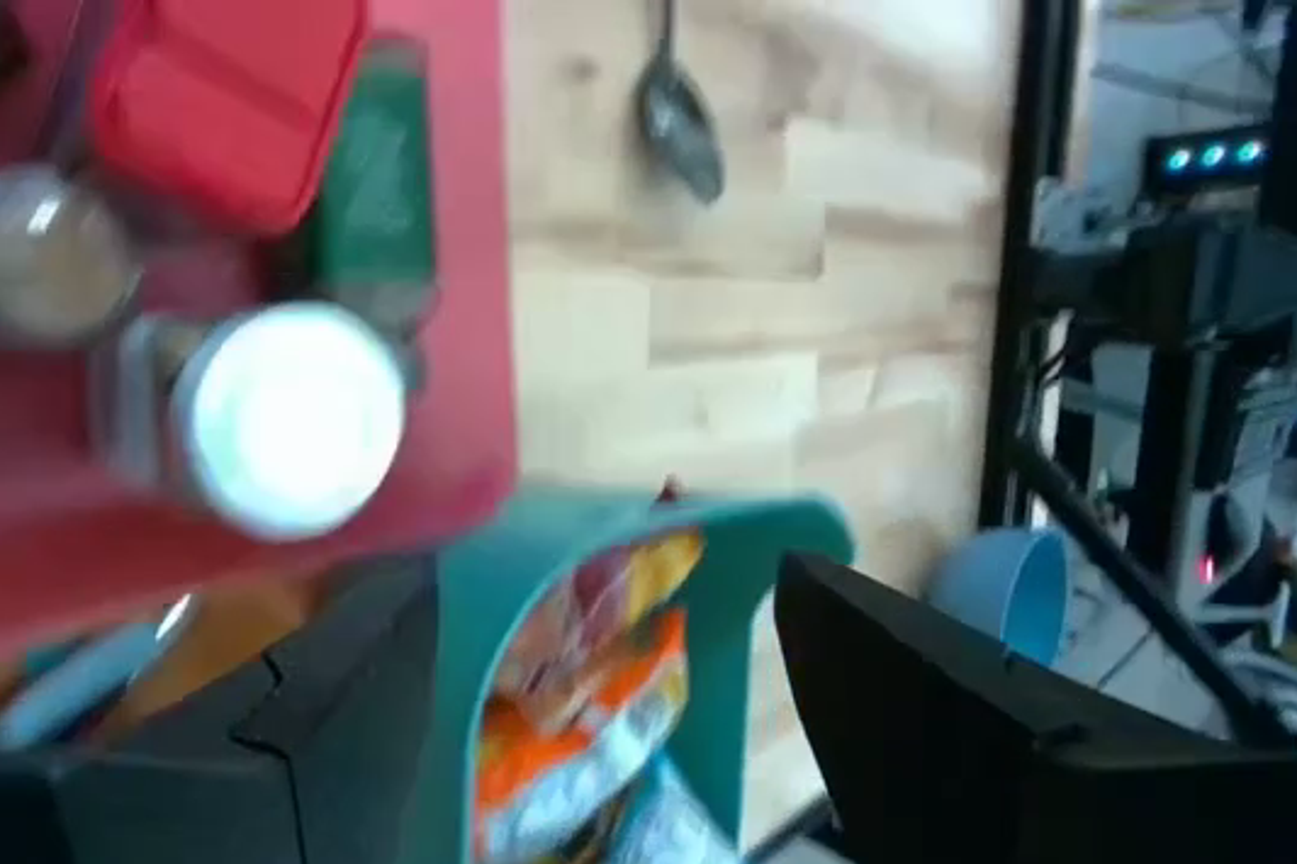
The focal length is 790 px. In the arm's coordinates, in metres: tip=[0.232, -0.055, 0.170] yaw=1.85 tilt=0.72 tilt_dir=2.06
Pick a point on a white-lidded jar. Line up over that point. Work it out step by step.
White-lidded jar: at (293, 419)
Going straight down, the gripper lands at: (346, 477)
Error right in the picture ≈ -0.011 m
Error up in the picture ≈ 0.015 m
Picture right, in the arm's axes = (cos(yaw), sin(yaw)) = (cos(1.85), sin(1.85)) = (-0.276, 0.961)
Picture up, in the arm's axes = (-sin(yaw), cos(yaw)) = (-0.961, -0.276)
Move = error right × picture right + error up × picture up = -0.011 × (-0.276, 0.961) + 0.015 × (-0.961, -0.276) = (-0.011, -0.015) m
Target = tip + move = (0.232, -0.055) + (-0.011, -0.015) = (0.221, -0.070) m
Distance to move = √((-0.011)² + (-0.015)²) = 0.019 m
Lined up already (within 0.02 m)? 0.019 < 0.02, so yes
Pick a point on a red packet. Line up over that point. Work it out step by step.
Red packet: at (217, 98)
Going straight down, the gripper lands at: (346, 477)
Error right in the picture ≈ -0.013 m
Error up in the picture ≈ 0.080 m
Picture right, in the arm's axes = (cos(yaw), sin(yaw)) = (cos(1.85), sin(1.85)) = (-0.276, 0.961)
Picture up, in the arm's axes = (-sin(yaw), cos(yaw)) = (-0.961, -0.276)
Move = error right × picture right + error up × picture up = -0.013 × (-0.276, 0.961) + 0.080 × (-0.961, -0.276) = (-0.073, -0.035) m
Target = tip + move = (0.232, -0.055) + (-0.073, -0.035) = (0.159, -0.090) m
Distance to move = √((-0.073)² + (-0.035)²) = 0.081 m
Lined up already (within 0.02 m)? 0.081 ≥ 0.02, so no
